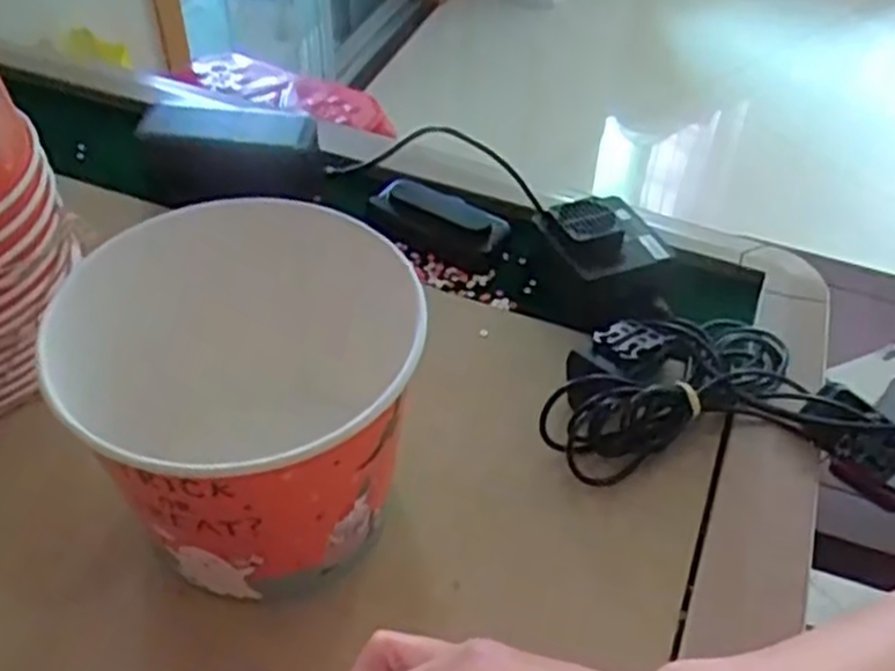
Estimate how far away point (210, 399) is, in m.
0.350
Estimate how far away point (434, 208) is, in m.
0.629
